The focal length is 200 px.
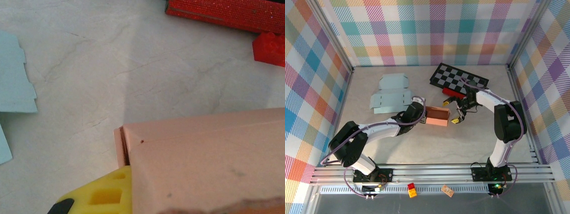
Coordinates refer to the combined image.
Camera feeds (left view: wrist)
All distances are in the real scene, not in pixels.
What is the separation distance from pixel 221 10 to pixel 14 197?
0.291m

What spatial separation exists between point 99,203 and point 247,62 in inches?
10.00

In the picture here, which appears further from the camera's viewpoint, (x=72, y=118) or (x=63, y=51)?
(x=63, y=51)

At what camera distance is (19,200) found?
0.153 meters

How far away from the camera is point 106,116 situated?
0.194 metres

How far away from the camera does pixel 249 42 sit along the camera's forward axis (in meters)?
0.271

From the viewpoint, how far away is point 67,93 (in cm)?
19.6

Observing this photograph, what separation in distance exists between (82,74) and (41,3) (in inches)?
4.67

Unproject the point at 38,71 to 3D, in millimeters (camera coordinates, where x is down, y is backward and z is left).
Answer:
(-38, -200, 110)

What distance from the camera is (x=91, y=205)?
60mm

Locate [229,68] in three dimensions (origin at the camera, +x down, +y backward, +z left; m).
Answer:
(-0.047, -0.246, -0.107)

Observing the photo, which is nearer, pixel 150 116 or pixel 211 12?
pixel 150 116

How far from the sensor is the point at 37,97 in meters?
0.189

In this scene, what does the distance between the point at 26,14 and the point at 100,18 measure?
0.288 ft

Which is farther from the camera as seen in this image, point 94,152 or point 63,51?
point 63,51

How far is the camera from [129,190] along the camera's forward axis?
6.9cm

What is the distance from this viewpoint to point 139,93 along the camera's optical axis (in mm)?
210

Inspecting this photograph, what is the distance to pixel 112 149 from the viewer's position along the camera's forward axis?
0.595ft

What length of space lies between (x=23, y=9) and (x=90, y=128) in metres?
0.174

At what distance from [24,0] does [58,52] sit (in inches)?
3.69

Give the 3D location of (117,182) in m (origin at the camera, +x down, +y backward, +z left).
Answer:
(0.029, -0.074, 0.010)

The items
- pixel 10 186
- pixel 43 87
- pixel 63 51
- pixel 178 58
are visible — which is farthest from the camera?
pixel 178 58

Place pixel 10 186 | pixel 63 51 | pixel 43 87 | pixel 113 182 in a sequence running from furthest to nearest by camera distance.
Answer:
pixel 63 51, pixel 43 87, pixel 10 186, pixel 113 182
